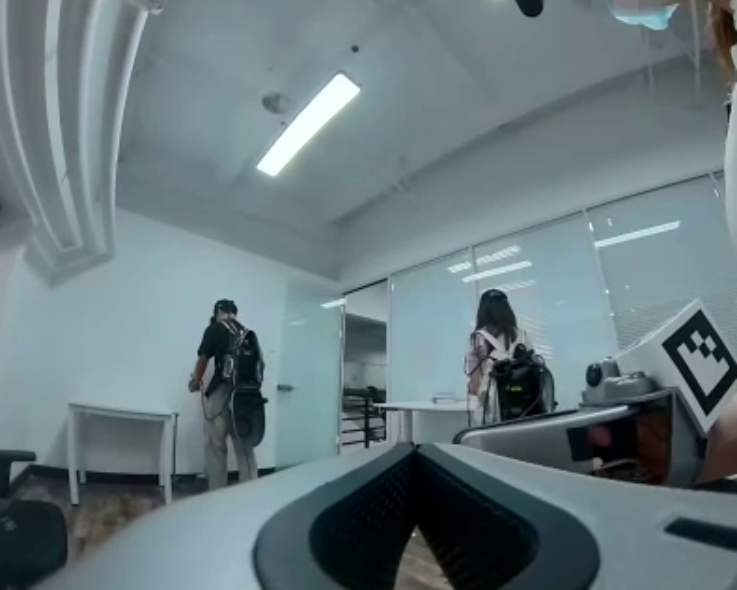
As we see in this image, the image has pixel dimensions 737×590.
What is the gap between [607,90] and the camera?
175.4cm

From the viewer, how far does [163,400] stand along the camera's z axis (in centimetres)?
235.6

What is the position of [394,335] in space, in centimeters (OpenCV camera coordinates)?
(29.2, 46.0, 317.5)

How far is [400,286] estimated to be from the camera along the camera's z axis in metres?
3.284

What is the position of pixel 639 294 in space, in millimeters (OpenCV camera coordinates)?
(1931, -24, 1458)

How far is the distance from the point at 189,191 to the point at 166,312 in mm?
1394

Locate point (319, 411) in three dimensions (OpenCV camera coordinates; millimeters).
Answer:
(-640, 1462, 3405)

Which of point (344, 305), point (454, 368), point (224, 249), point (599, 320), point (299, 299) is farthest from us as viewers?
point (344, 305)

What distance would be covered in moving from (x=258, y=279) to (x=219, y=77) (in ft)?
6.987

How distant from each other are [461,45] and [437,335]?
2595mm

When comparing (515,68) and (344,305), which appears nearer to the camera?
(515,68)

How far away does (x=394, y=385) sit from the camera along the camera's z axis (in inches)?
117.94

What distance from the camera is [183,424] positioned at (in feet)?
7.921

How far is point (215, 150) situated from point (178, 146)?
0.432m

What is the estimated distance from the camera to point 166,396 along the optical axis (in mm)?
2386

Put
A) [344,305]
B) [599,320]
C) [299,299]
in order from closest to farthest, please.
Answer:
[599,320] < [299,299] < [344,305]

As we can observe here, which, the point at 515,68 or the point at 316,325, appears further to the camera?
the point at 316,325

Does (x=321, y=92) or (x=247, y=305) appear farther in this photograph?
(x=247, y=305)

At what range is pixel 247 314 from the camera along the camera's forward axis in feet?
10.283

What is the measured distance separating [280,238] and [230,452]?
2.605 m

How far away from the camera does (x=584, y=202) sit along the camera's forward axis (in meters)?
1.867

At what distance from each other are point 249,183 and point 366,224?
64.18 inches

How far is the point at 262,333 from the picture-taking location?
320.1cm
